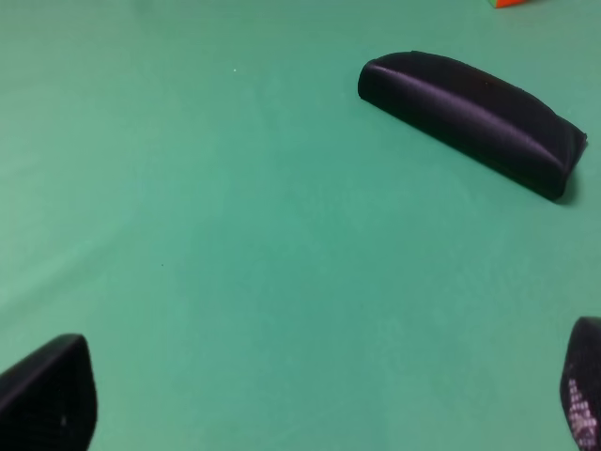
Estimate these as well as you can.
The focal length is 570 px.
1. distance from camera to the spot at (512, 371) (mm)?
350 millimetres
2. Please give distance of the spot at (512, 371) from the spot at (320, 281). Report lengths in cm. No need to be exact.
13 centimetres
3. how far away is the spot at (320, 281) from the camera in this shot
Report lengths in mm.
386 millimetres
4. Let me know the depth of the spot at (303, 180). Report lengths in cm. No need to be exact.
43 centimetres
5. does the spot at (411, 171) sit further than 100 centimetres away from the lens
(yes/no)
no
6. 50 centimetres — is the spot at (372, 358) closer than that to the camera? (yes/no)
yes
